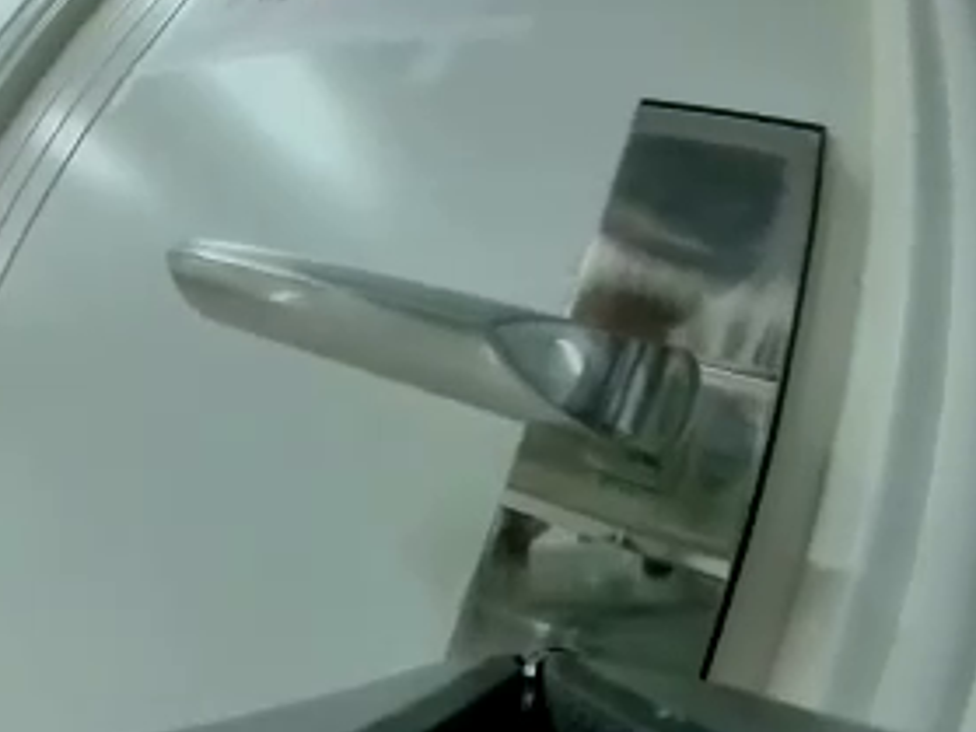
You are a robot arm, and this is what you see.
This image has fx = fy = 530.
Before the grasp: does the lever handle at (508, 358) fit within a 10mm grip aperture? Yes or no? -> No.
